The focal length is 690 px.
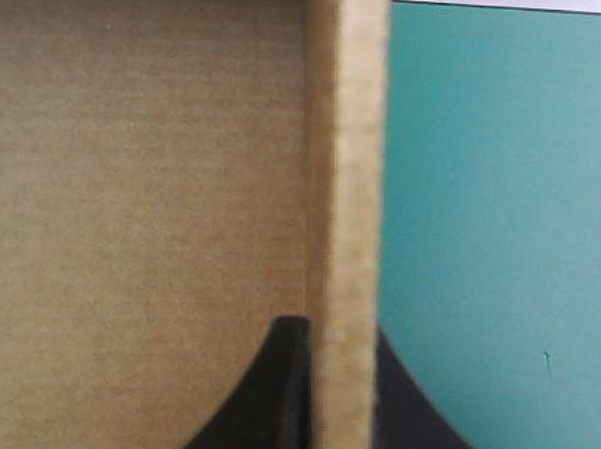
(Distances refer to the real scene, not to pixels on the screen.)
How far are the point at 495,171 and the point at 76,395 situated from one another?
0.294 m

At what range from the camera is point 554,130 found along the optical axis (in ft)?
1.264

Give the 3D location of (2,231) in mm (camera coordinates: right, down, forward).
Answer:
(-59, 1, 141)

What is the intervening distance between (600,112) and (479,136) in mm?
66

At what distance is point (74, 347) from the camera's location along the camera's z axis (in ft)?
0.471

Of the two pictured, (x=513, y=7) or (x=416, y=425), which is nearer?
(x=416, y=425)

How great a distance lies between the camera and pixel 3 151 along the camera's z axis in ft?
0.455

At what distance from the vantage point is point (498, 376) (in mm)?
337

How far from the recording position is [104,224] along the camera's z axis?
14.0 cm

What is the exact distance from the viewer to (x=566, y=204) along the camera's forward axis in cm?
36.4

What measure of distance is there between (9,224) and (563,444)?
0.877 feet

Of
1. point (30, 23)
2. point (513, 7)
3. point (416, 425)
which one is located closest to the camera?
point (416, 425)

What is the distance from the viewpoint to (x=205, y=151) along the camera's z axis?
0.138 metres

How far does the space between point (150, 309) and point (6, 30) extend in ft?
0.205

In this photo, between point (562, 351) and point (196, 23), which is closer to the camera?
point (196, 23)

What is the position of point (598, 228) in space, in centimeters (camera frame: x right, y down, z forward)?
(15.2, 0.2, 35.2)

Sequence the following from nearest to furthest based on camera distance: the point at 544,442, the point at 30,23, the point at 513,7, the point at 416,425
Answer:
the point at 416,425, the point at 30,23, the point at 544,442, the point at 513,7

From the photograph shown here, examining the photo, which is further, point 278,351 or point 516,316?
point 516,316

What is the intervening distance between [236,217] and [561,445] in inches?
9.46

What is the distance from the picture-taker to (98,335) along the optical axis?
5.64 inches

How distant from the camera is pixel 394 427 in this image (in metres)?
0.086

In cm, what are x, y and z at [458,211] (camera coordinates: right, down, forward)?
(8.8, -0.7, 38.3)

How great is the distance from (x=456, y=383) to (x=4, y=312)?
24.9cm
